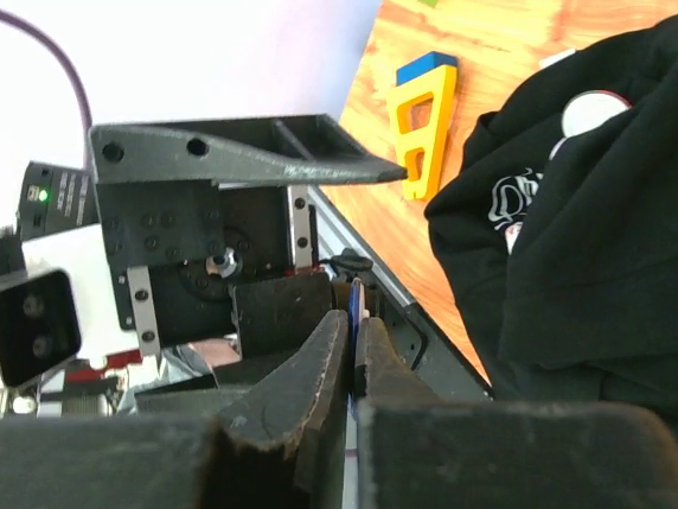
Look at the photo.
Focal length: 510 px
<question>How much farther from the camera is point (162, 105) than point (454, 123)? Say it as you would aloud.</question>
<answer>one hundred eighty-two millimetres</answer>
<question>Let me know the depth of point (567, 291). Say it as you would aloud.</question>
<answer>two hundred fifty-two millimetres</answer>
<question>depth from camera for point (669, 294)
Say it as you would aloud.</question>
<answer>two hundred thirty-one millimetres</answer>
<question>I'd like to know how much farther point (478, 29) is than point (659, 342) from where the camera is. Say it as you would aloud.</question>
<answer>two hundred fifty-eight millimetres</answer>
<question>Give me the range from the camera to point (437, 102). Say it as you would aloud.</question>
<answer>four hundred ninety-two millimetres</answer>
